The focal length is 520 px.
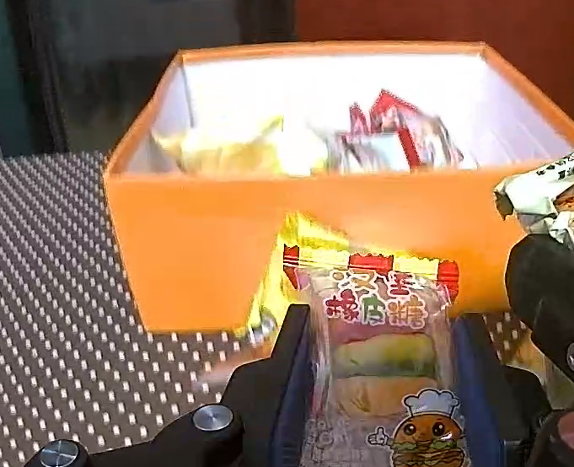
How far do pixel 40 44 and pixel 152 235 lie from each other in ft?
1.552

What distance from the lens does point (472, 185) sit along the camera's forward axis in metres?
0.232

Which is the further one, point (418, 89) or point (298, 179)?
point (418, 89)

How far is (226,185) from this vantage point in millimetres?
233

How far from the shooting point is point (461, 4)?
15.58 inches

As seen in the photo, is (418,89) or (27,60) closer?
(418,89)

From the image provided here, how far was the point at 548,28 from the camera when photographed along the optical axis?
40.7 cm

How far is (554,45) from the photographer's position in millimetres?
418

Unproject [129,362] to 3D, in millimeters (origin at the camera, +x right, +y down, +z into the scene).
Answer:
(-90, 72, 276)

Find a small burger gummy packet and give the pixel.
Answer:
(378,396)

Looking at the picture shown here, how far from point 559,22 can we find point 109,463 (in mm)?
489

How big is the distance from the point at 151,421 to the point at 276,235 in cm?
11.4

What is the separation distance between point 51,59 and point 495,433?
2.199 ft

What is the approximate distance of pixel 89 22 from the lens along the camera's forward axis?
56.8cm

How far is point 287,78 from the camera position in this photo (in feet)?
1.321

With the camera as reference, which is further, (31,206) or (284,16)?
(284,16)

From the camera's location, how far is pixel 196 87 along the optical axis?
408 millimetres

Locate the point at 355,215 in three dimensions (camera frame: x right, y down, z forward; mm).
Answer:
(32, -8, 241)

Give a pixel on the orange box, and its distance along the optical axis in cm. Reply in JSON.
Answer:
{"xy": [201, 253], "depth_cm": 25.6}
